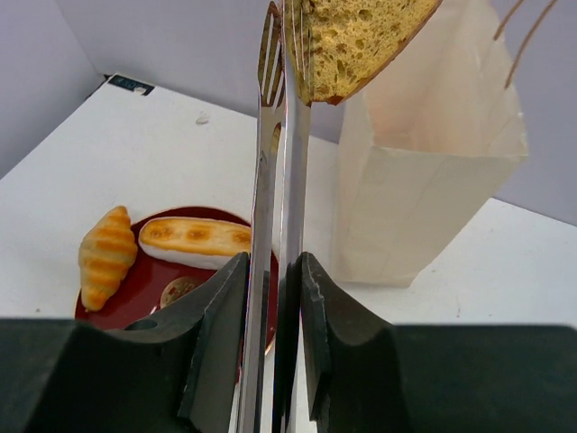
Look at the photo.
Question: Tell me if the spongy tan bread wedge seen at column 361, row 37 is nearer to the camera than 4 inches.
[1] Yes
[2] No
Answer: [2] No

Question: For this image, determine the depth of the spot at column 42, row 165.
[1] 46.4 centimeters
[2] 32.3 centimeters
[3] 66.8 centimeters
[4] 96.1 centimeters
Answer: [3] 66.8 centimeters

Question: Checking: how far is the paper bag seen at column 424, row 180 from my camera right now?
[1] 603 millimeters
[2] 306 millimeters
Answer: [2] 306 millimeters

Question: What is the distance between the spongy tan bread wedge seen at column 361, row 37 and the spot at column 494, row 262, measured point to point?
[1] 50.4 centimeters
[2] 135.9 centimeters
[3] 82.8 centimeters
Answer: [1] 50.4 centimeters

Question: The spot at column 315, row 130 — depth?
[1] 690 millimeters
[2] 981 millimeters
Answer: [1] 690 millimeters

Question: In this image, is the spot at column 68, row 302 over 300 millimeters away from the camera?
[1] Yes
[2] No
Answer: [1] Yes

